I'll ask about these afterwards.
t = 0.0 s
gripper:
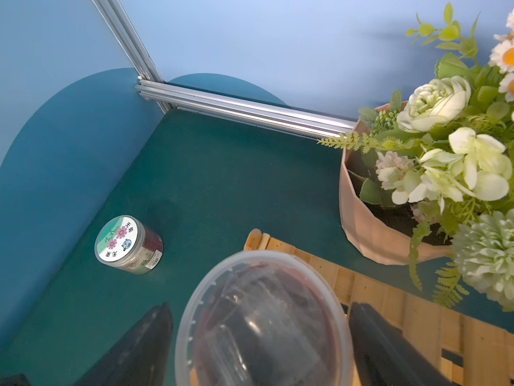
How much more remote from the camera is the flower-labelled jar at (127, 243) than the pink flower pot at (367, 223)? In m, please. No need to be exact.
0.13 meters.
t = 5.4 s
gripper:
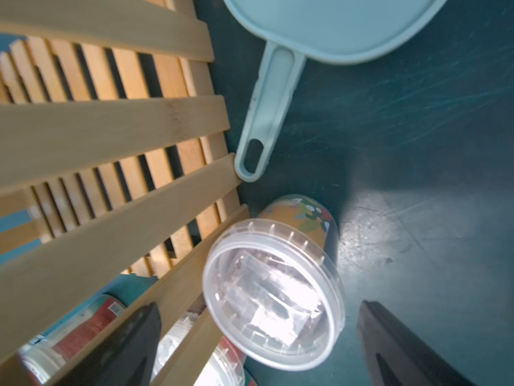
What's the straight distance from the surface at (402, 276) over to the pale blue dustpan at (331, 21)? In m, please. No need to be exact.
0.14 meters.
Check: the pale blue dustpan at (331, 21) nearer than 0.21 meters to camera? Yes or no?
Yes.
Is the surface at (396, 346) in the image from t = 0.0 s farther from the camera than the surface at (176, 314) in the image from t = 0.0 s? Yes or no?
No.
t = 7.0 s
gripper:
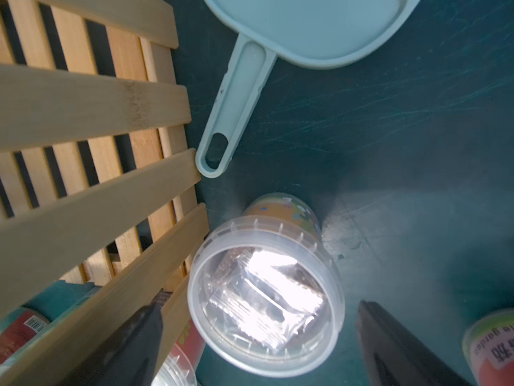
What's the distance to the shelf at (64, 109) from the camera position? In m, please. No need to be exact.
0.07 meters.
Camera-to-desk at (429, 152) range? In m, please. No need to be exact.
0.13 meters.
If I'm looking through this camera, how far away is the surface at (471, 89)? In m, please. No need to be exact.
0.12 meters.
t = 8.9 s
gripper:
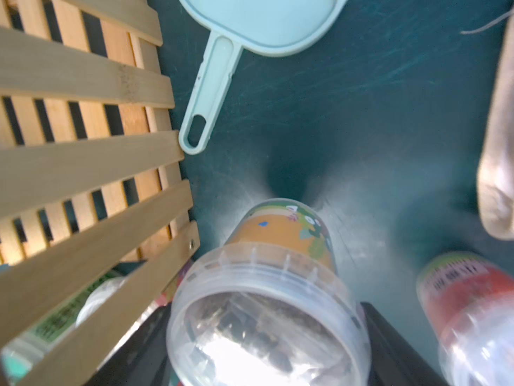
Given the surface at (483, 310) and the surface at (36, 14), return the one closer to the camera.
The surface at (483, 310).
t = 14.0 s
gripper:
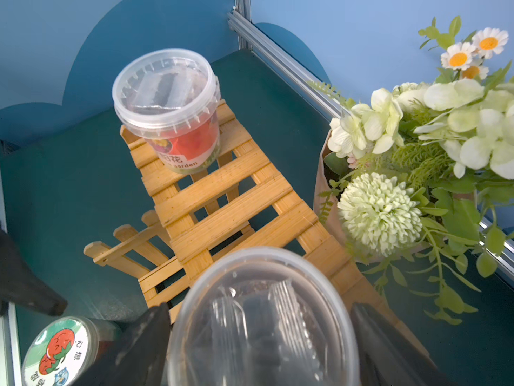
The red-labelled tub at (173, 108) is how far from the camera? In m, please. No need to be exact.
0.15 meters.
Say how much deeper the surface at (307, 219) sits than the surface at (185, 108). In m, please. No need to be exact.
0.04 meters.
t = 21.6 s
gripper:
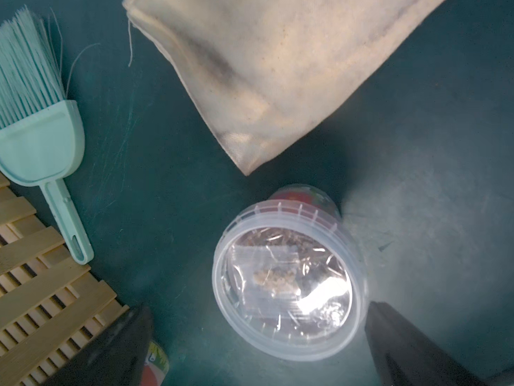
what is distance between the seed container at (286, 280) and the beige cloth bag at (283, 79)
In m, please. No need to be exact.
0.10 meters.
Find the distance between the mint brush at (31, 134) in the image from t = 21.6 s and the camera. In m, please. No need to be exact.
0.21 meters.
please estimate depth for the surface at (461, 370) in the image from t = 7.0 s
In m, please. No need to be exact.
0.16 meters.
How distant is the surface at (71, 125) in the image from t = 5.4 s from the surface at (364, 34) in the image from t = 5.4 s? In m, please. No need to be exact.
0.13 meters.
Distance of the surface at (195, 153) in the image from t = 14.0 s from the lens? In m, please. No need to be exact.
0.18 meters.
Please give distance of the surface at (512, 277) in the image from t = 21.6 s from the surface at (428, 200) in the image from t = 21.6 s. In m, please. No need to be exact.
0.06 meters.
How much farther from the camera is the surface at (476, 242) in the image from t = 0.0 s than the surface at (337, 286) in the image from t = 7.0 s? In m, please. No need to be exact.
0.07 meters.
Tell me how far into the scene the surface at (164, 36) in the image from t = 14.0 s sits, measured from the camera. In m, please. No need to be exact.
0.61 meters.
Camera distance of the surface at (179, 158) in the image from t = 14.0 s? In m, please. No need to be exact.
0.18 meters.
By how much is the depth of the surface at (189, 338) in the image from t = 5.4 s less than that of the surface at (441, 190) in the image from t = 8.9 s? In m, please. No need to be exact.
0.04 meters.
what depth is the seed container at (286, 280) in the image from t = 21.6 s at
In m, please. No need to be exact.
0.11 meters.
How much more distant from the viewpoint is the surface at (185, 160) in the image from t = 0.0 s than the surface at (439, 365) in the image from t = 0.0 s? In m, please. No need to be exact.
0.45 meters.
